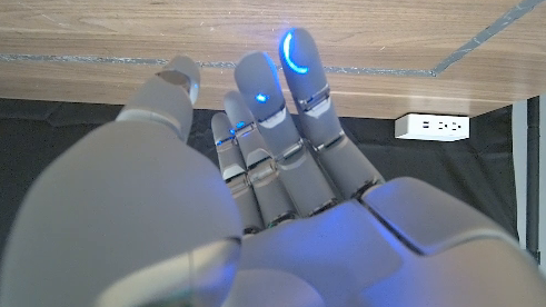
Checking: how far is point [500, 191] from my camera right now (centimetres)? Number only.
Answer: 55.7
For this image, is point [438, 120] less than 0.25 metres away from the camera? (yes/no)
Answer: No.
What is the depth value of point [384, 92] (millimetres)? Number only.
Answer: 459
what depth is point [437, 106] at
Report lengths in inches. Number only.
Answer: 19.8
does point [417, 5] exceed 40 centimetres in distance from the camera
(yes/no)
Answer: No.
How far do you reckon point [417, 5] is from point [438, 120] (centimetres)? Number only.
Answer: 40.2
